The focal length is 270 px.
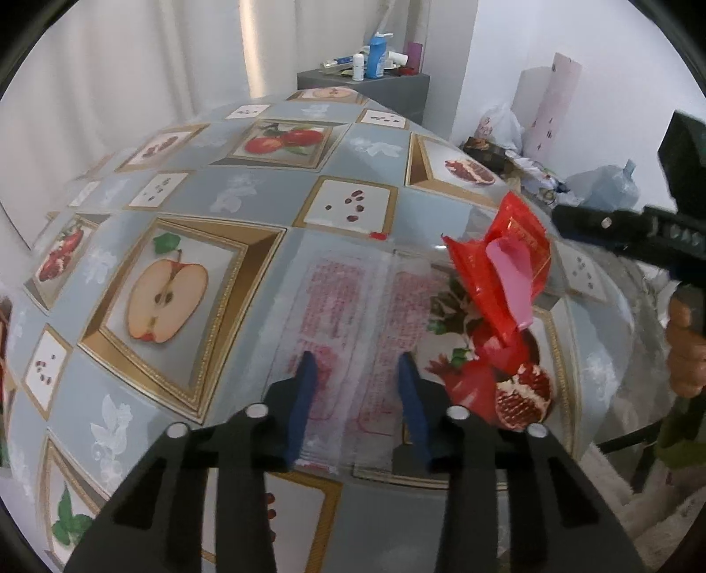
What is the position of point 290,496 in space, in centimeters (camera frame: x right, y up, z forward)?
(-2.8, -8.7, 9.5)

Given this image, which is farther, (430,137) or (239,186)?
(430,137)

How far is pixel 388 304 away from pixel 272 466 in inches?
4.21

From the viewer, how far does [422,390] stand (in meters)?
0.090

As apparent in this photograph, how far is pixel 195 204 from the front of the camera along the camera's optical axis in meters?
0.198

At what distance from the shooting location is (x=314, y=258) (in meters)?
0.167

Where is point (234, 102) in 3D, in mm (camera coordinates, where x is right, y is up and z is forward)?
(-211, 349, 360)

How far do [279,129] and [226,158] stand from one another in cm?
8.1

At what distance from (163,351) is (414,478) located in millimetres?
149

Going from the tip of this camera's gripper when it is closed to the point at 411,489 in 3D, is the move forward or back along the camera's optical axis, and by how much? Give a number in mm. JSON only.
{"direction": "back", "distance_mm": 32}

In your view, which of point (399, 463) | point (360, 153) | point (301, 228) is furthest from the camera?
point (360, 153)

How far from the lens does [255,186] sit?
0.209m

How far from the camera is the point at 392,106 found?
868 millimetres

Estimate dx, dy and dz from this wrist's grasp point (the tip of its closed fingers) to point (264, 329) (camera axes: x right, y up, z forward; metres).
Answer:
(-0.047, 0.018, 0.010)

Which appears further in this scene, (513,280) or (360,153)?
(360,153)

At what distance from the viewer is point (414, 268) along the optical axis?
16.6cm

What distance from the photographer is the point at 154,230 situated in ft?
0.595

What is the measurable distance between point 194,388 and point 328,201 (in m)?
0.158

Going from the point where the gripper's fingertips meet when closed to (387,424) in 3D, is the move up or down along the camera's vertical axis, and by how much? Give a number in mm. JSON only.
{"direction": "down", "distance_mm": 23}

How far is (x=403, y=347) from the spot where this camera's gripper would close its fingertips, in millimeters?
28

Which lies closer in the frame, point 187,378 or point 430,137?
point 187,378

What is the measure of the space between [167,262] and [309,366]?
139mm

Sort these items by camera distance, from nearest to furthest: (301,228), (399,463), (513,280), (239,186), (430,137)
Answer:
1. (399,463)
2. (513,280)
3. (301,228)
4. (239,186)
5. (430,137)

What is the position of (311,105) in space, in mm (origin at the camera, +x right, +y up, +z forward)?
(-62, 287, 329)

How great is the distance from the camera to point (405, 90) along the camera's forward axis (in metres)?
0.850

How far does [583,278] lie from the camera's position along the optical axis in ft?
0.562

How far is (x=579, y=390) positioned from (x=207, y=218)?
11.49 inches
